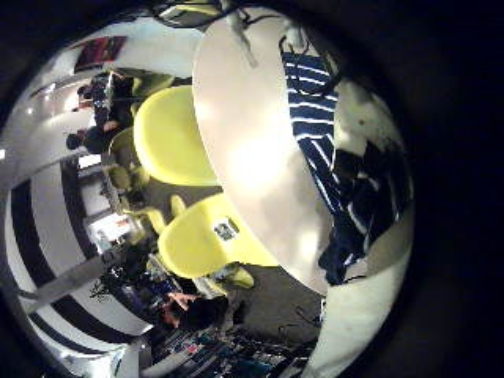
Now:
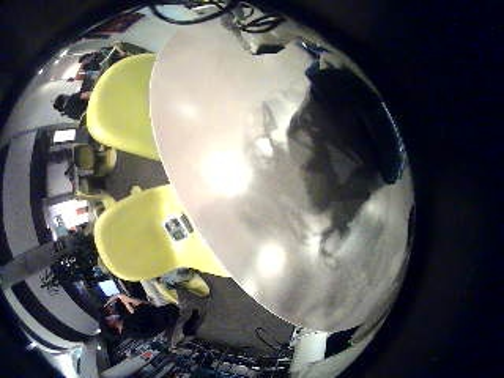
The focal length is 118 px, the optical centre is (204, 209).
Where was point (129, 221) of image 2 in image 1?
[187, 230]
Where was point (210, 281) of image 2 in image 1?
[253, 273]
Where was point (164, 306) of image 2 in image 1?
[216, 298]
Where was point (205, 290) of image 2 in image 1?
[249, 282]
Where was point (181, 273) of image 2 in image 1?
[227, 268]
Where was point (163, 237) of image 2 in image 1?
[214, 239]
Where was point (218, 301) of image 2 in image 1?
[261, 291]
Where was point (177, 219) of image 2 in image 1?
[225, 223]
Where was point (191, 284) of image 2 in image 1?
[236, 277]
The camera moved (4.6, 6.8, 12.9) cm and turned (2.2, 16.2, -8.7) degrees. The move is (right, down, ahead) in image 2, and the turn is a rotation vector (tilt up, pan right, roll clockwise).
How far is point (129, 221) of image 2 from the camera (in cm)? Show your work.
Match in image 1: (187, 230)
Lens distortion: too large to triangulate
Depth by eye ≈ 52.5 cm
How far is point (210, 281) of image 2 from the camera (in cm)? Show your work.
Match in image 1: (253, 273)
Lens distortion: too large to triangulate
Depth by eye ≈ 125.5 cm
